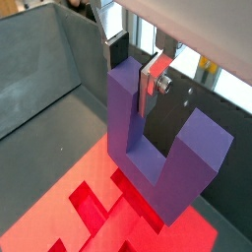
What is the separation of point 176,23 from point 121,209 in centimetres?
23.3

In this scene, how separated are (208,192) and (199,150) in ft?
0.794

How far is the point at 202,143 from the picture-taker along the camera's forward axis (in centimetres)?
10.6

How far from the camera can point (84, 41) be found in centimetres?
43.8

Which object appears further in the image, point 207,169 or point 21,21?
point 21,21

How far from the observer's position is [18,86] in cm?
41.1

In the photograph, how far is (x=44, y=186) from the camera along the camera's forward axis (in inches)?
12.64

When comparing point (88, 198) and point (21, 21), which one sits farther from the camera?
point (21, 21)

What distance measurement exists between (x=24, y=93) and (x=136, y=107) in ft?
1.311

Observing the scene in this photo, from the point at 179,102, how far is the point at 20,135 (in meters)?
0.391

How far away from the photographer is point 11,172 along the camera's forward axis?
13.29 inches

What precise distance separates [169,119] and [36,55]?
0.393 meters

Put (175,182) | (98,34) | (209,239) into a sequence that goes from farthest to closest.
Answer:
(98,34)
(209,239)
(175,182)

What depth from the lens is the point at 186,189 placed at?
12.5 cm

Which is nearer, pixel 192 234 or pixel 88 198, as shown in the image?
pixel 192 234

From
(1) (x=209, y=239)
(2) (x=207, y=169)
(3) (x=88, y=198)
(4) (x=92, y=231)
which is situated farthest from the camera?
(3) (x=88, y=198)

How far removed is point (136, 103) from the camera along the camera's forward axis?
0.136 metres

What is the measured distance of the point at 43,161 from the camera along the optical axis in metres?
0.353

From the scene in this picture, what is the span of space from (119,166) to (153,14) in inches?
5.84

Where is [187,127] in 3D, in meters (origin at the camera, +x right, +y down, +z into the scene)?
(0.047, 0.001, 0.113)

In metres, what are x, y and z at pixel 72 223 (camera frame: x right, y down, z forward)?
(-0.078, 0.112, 0.234)

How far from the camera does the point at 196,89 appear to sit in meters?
0.270

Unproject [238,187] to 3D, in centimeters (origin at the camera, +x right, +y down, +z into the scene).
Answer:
(19.7, 7.9, 26.0)
